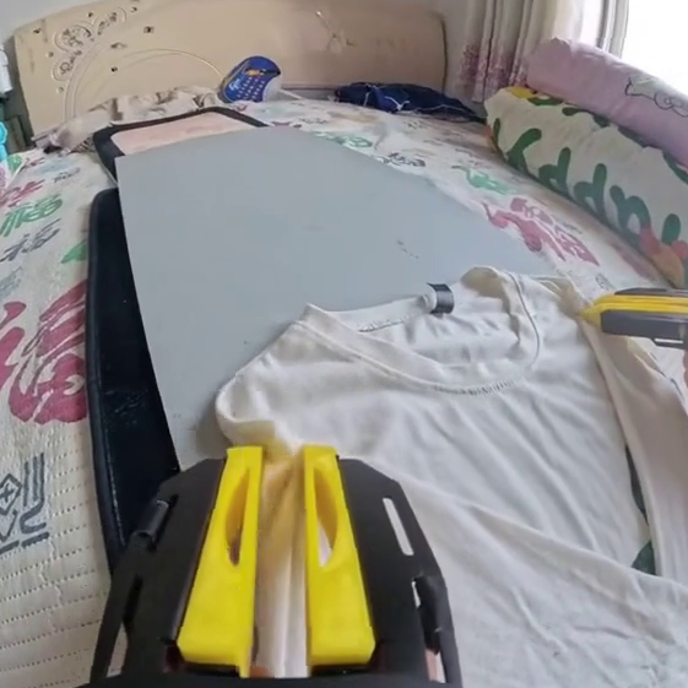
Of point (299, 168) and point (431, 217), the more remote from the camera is point (299, 168).
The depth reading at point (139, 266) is 36 cm.
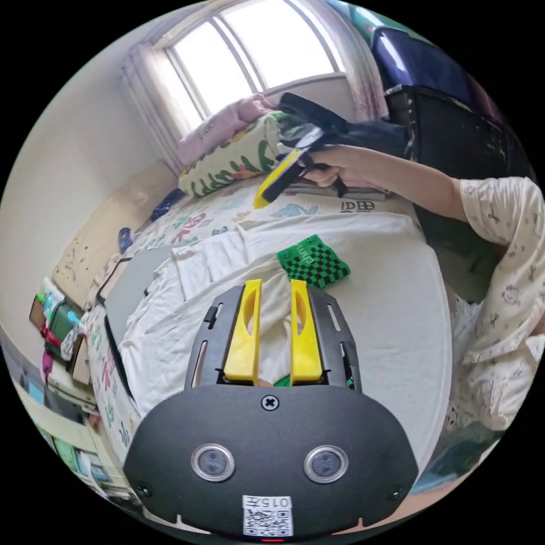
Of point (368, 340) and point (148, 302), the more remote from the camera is point (148, 302).
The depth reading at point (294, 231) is 41 cm.
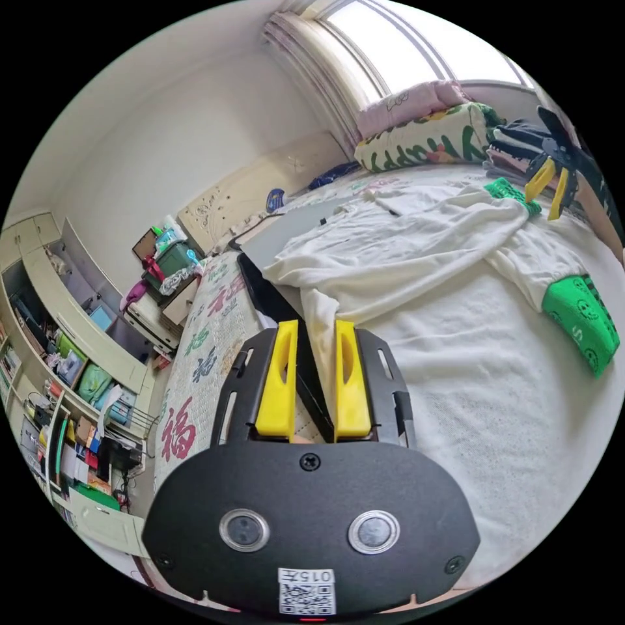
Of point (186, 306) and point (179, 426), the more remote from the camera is point (186, 306).
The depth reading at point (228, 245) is 149 cm.
